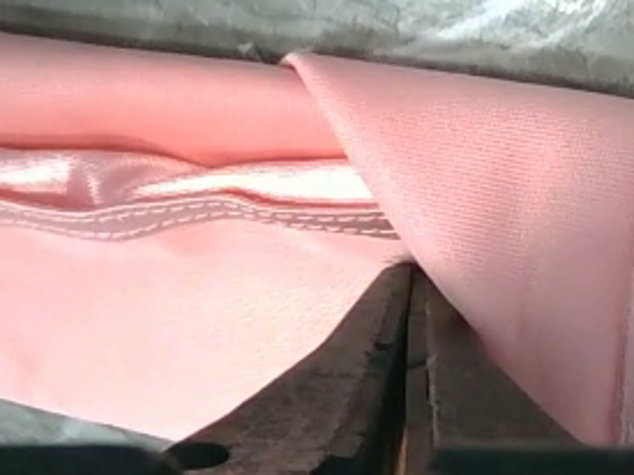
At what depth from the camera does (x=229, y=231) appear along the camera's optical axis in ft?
0.509

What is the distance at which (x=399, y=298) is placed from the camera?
12.7 centimetres

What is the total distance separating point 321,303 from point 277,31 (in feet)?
0.151

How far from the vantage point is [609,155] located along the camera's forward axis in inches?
4.22

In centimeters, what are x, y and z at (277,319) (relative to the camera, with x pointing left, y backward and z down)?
(0.6, -16.4, 1.4)

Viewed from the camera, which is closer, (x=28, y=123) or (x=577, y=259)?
(x=577, y=259)

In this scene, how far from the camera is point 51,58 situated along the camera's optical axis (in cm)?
16.4

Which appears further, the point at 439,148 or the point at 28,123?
the point at 28,123

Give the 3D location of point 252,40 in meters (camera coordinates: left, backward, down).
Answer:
(0.010, -0.149, -0.032)

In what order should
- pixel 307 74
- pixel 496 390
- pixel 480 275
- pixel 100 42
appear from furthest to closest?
1. pixel 100 42
2. pixel 307 74
3. pixel 480 275
4. pixel 496 390

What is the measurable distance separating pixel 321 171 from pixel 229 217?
0.074ft

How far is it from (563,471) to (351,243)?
0.360ft

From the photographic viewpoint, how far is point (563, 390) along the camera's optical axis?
0.107 meters

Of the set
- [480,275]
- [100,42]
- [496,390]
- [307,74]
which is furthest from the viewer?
[100,42]

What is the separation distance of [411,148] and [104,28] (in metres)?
0.072

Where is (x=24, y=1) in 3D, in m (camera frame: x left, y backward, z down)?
(0.054, -0.174, -0.044)

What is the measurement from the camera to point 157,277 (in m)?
0.171

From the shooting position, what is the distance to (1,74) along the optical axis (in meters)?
0.168

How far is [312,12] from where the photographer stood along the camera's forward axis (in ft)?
0.459

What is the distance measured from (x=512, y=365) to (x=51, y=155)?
9.3 centimetres

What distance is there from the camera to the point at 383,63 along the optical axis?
0.450 ft

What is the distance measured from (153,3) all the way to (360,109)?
0.051 metres
